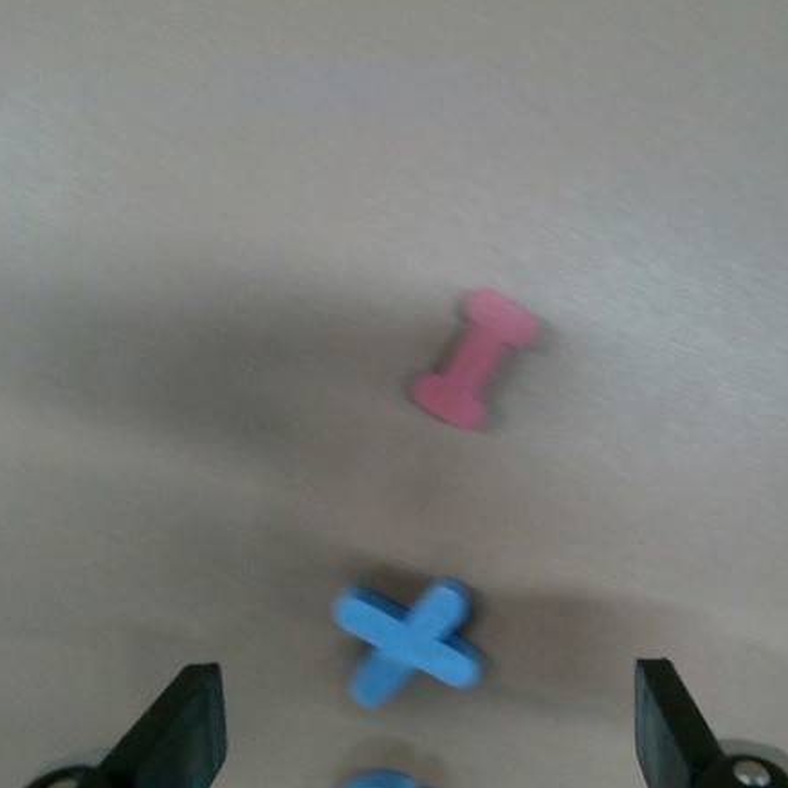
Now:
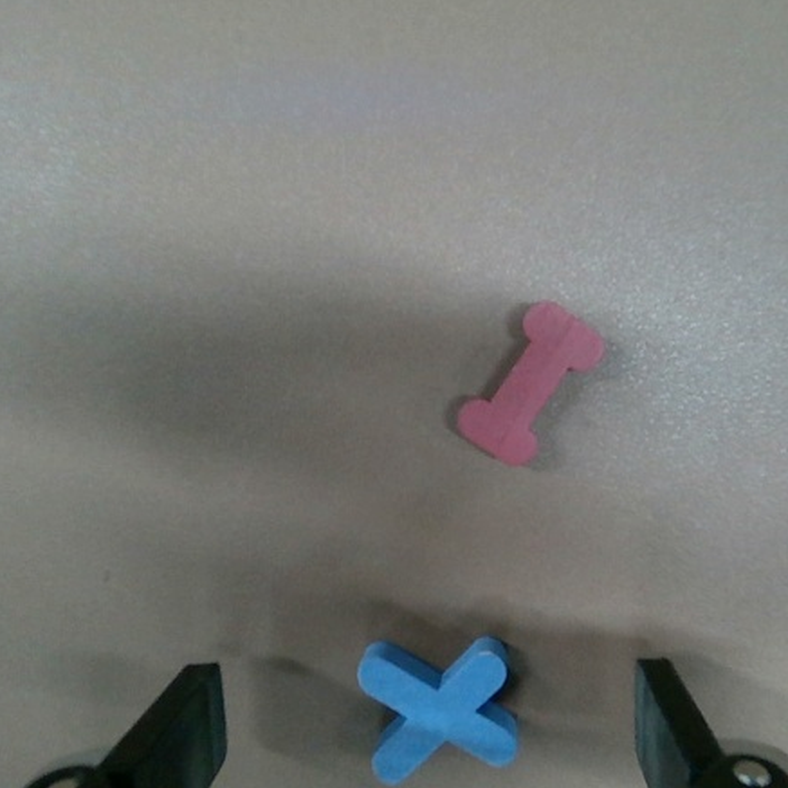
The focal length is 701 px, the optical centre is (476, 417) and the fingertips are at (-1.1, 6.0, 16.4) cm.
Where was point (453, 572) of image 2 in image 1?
[413, 522]
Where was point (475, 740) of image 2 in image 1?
[441, 667]
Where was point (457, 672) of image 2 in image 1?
[422, 607]
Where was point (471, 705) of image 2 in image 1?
[436, 637]
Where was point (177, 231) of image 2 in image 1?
[168, 236]
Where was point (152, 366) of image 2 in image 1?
[147, 355]
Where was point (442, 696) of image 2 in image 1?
[410, 629]
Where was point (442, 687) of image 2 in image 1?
[409, 621]
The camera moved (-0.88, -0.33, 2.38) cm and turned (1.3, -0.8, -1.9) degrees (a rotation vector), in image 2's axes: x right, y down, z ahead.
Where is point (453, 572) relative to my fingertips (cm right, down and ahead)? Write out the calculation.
In image 1: (413, 522)
Lens distortion: small
Without the rotation = (413, 522) rotated by (-1.3, 0.8, 1.9) degrees = (419, 536)
Disparity in y = 536 - 572 = -36 px
Pixels from centre = 536 - 417 = 119 px
Depth = (focal length * move down - pixels from centre * move ahead) / disparity = (701 * (-0.33) - 119 * 2.38) / (-36) = (-231.33 - 283.22) / (-36) = -514.55 / (-36) = 14.3 cm
Right of the camera = (x - centre x) * depth / focal length = (453 - 476) * 14.3 / 701 = -0.5 cm
Down from the camera = (y - centre y) * depth / focal length = (572 - 417) * 14.3 / 701 = 3.2 cm
Offset = (right, down, depth) - fingertips = (-0.5, 3.2, 14.3) - (-1.1, 6.0, 16.4) = (0.6, -2.8, -2.1) cm
Between the fingers? no
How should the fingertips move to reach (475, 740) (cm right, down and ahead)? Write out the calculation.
In image 1: (441, 667)
Lens distortion: small
Without the rotation = (441, 667) rotated by (-1.3, 0.8, 1.9) degrees = (442, 684)
Disparity in y = 684 - 740 = -56 px
Pixels from centre = 684 - 417 = 267 px
Depth = (focal length * move down - pixels from centre * move ahead) / disparity = (701 * (-0.33) - 267 * 2.38) / (-56) = (-231.33 - 635.46) / (-56) = -866.79 / (-56) = 15.5 cm
Right of the camera = (x - centre x) * depth / focal length = (475 - 476) * 15.5 / 701 = 0.0 cm
Down from the camera = (y - centre y) * depth / focal length = (740 - 417) * 15.5 / 701 = 7.1 cm
Offset = (right, down, depth) - fingertips = (0.0, 7.1, 15.5) - (-1.1, 6.0, 16.4) = (1.1, 1.1, -0.9) cm
Between the fingers? maybe
